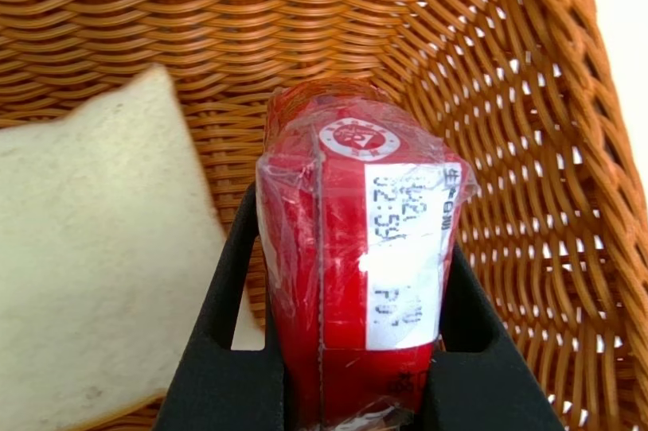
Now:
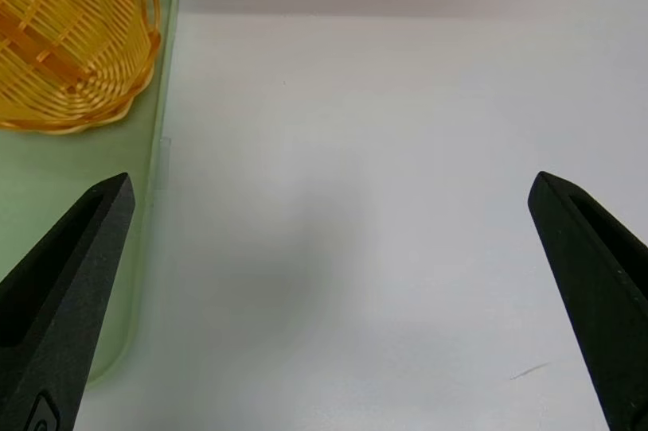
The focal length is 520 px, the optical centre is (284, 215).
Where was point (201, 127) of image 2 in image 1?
out of view
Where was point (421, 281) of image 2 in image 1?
out of view
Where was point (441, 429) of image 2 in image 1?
out of view
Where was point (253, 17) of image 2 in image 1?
out of view
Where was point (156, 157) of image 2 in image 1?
out of view
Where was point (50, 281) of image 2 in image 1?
on the gripper
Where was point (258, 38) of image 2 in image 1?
out of view
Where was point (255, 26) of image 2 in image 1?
out of view
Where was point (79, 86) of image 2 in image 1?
out of view
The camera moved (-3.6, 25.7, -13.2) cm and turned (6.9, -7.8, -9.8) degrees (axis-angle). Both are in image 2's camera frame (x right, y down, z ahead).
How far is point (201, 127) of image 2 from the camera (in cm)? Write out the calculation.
In image 1: out of view, so can't triangulate
Estimated depth: about 29.6 cm
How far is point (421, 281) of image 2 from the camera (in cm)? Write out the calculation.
In image 1: out of view, so can't triangulate
Estimated depth: about 26.8 cm
